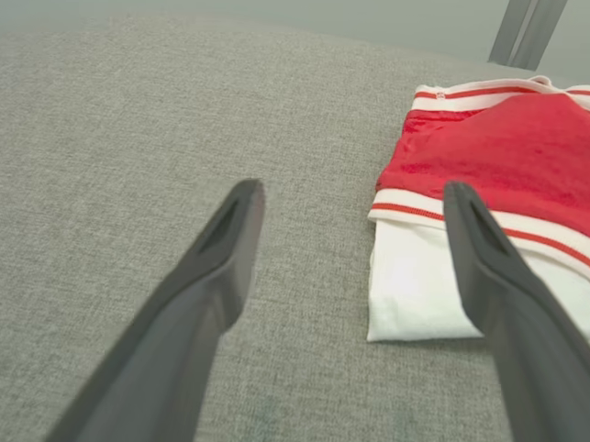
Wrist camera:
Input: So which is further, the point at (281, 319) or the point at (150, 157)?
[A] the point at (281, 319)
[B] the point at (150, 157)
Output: [B] the point at (150, 157)
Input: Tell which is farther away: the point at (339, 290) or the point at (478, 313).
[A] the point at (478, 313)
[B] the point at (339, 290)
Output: [B] the point at (339, 290)
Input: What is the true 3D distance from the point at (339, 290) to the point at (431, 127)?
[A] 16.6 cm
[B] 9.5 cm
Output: [B] 9.5 cm
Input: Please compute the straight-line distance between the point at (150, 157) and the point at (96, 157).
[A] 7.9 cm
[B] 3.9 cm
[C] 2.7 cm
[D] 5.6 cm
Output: [C] 2.7 cm
